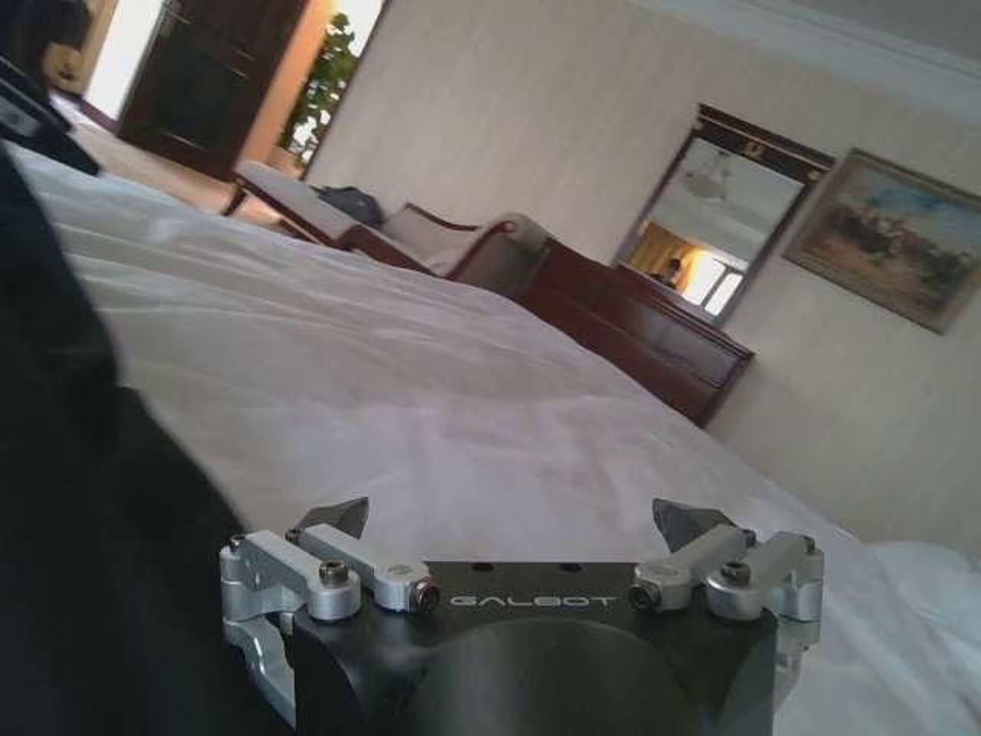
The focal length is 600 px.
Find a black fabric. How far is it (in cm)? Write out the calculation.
Location: (348, 200)
Edges: (327, 187), (383, 219)
Apparent size = sqrt((383 - 327)^2 + (219 - 187)^2) = 64 px
Actual size: about 41.5 cm
Distance = focal length * actual size / apparent size = 600 * 41.5 / 64 = 389.1 cm
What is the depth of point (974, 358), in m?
2.718
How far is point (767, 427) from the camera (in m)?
3.075
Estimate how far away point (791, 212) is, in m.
3.004
